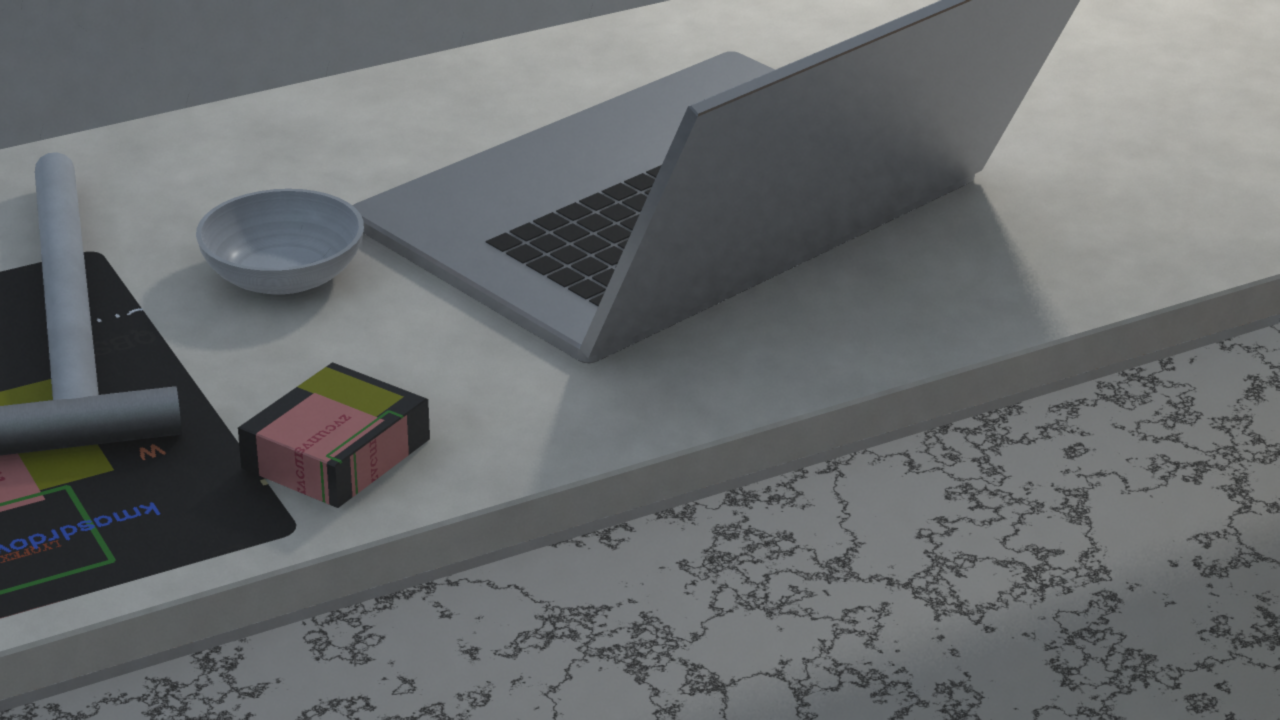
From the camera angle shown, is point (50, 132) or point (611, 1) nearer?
point (50, 132)

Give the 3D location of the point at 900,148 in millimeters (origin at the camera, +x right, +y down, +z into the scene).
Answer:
(156, -126, 1688)

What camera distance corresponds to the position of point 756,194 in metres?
1.60

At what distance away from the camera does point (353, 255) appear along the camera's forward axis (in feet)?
5.53

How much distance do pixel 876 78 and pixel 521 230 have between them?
0.27m

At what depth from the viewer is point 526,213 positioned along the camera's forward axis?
5.752 ft

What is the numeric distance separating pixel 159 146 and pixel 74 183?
0.09 m

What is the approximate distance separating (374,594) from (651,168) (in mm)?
782

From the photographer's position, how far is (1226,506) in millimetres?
2596

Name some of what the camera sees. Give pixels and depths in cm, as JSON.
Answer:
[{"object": "box", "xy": [334, 434], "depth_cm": 151.3}, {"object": "hammer", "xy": [74, 344], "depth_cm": 159.5}]

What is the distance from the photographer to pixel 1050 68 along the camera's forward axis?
195.4cm

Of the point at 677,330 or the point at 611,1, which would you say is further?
the point at 611,1

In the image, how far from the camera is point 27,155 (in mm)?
1842

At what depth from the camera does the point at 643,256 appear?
1.56 meters

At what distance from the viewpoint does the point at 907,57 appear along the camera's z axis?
5.210ft

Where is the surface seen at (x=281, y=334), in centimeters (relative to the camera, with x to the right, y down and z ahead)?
(-21.0, -1.5, 165.4)

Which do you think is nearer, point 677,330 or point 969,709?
point 677,330

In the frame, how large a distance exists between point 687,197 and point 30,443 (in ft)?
1.25
